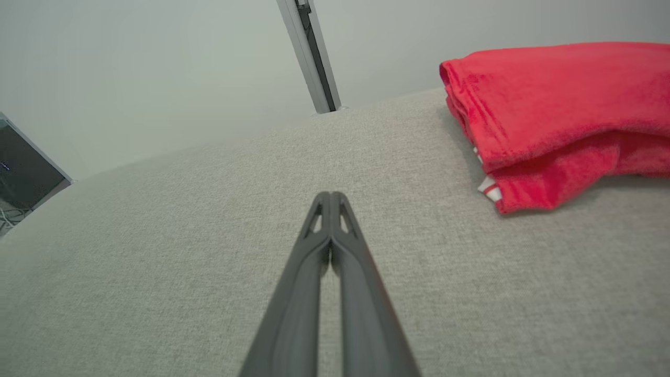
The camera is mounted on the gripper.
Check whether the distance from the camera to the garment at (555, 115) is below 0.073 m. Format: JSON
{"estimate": false}
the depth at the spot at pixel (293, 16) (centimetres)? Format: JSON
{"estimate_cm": 56.3}
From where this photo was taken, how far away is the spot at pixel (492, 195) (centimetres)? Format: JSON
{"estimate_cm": 16.8}
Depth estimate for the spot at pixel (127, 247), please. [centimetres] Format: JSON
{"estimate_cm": 24.9}
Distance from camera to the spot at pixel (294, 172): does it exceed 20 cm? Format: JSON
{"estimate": true}
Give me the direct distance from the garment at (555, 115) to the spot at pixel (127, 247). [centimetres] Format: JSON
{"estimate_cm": 36.7}
